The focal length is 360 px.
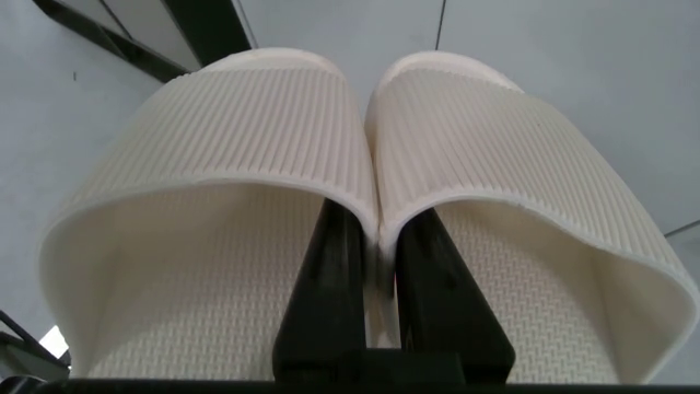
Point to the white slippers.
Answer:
[273,142]

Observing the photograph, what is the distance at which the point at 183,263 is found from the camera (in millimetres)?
149

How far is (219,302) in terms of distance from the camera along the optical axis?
0.453 ft

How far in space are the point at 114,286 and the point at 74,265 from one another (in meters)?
0.022

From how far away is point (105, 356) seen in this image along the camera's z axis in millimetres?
130

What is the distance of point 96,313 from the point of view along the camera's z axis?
134 millimetres

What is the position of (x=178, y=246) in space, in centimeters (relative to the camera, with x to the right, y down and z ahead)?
(-7.3, 2.2, 15.2)

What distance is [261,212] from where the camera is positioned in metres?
0.157

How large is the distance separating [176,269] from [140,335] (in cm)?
2.7

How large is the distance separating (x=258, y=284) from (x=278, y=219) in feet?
0.094

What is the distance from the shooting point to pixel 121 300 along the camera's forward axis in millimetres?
141

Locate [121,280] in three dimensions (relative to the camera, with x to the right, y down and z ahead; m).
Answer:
(-0.093, 0.035, 0.145)

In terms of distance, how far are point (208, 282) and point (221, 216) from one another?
0.095 ft

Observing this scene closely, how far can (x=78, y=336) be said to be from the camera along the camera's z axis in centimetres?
12.3

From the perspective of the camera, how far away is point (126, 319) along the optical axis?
0.451ft
